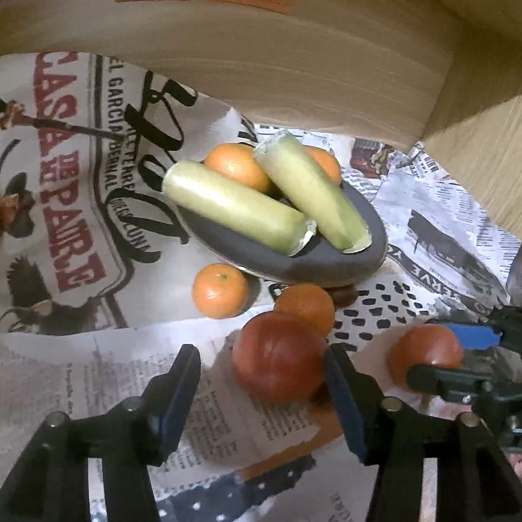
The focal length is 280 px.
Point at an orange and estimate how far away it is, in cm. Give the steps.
Location: (309, 302)
Edge pixels: (283, 291), (334, 318)
Apparent size = √((334 - 283)² + (318 - 291)²) = 58 px
Actual size ≈ 3.4 cm
Distance from the camera = focal length · actual size / apparent size = 280 · 3.4 / 58 = 16.4 cm
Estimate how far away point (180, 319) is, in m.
0.165
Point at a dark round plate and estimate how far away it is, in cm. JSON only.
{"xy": [321, 266], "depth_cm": 21.1}
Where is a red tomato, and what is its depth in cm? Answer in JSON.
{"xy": [279, 351], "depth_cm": 12.1}
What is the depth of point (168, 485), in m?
0.095
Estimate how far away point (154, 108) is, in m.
0.202
